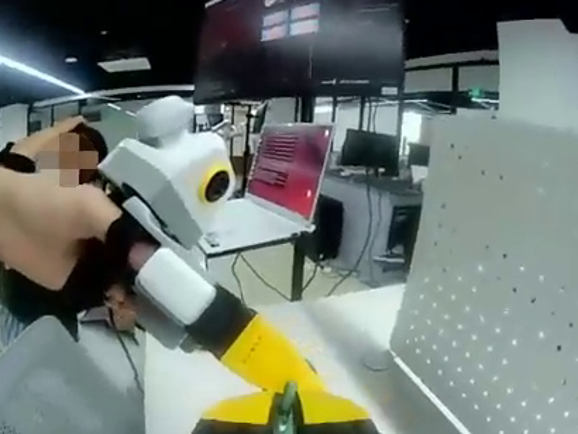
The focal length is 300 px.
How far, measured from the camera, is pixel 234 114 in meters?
4.822

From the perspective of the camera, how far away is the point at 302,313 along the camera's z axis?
0.547 metres

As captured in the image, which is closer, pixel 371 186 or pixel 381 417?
pixel 381 417

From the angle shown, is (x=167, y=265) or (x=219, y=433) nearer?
(x=219, y=433)

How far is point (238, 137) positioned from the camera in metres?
4.697

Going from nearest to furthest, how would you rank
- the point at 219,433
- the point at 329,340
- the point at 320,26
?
the point at 219,433 → the point at 329,340 → the point at 320,26

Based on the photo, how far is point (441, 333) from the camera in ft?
1.094

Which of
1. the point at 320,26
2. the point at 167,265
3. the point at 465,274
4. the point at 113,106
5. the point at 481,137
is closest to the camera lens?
the point at 167,265

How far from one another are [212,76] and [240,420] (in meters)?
0.862

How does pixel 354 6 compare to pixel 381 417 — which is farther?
pixel 354 6

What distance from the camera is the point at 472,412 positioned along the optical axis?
0.848 feet

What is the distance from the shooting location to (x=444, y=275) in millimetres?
337

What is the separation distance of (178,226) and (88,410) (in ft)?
0.749

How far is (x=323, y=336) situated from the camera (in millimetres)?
483

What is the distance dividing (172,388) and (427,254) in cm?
39.3

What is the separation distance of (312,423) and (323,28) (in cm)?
66.7

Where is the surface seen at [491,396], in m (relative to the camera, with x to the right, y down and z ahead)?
(0.240, 0.199, 0.240)

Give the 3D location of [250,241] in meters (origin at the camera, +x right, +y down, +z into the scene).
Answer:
(-0.080, 0.051, 0.612)

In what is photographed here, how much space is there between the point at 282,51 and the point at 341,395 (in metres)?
0.688

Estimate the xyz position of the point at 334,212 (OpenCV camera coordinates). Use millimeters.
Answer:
(398, -46, 2578)

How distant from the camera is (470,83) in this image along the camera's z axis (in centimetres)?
294.4

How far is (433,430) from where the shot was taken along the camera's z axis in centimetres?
27.7

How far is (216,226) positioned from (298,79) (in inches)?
15.22
